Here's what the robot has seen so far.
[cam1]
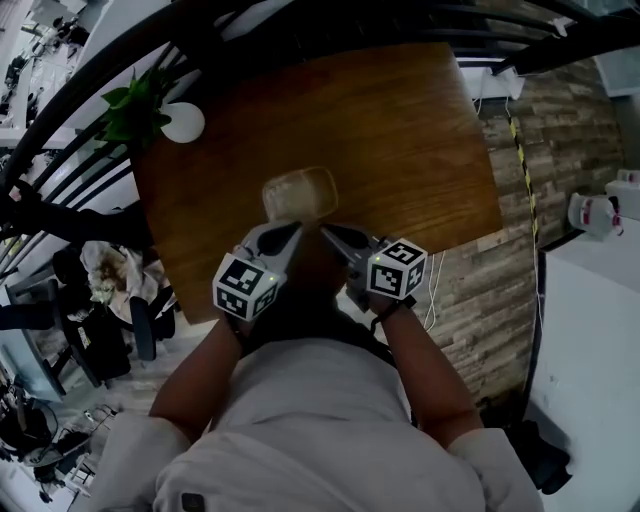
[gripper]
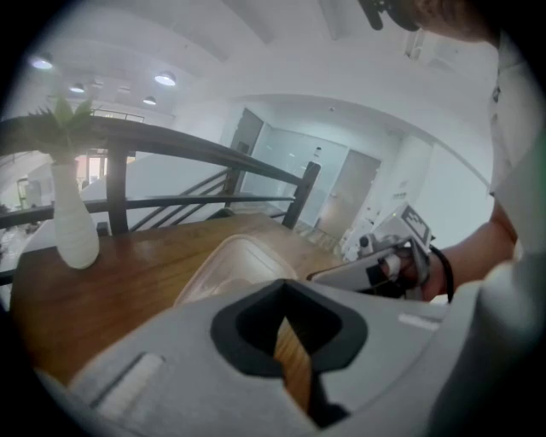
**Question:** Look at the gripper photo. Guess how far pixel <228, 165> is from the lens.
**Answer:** Approximately 0.54 metres.

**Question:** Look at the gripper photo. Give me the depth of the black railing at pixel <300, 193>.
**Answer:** About 1.62 metres from the camera.

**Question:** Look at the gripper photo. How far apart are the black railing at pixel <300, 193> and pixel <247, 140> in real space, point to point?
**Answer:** Roughly 2.97 metres.

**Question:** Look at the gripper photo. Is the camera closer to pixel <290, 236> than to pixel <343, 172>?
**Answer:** Yes.

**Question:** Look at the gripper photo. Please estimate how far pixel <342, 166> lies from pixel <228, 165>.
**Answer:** Close to 3.52 metres.

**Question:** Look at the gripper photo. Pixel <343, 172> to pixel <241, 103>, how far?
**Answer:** Straight line: 3.28 metres.

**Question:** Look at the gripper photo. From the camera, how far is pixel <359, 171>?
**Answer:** Estimated at 3.04 metres.

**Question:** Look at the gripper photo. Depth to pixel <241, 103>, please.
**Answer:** Estimated at 2.63 metres.

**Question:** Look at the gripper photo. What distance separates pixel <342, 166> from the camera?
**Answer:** 3.22 metres from the camera.

